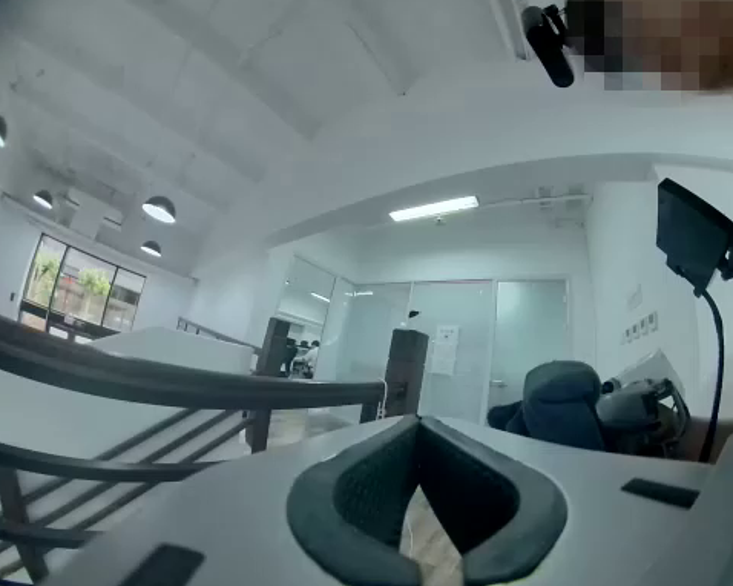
Question: What depth would a depth sensor at the camera report for the spot at <460, 387>?
A) 4.52 meters
B) 2.46 meters
Answer: B

Question: What's the range from the camera to the spot at <525, 253>?
A) 2.42 meters
B) 4.60 meters
Answer: A

Question: Less than 0.06 meters between the lens and the spot at <534, 407>?
A) Yes
B) No
Answer: B

Question: nearer the camera? the spot at <253, 387> or the spot at <477, 299>
A) the spot at <253, 387>
B) the spot at <477, 299>
Answer: A

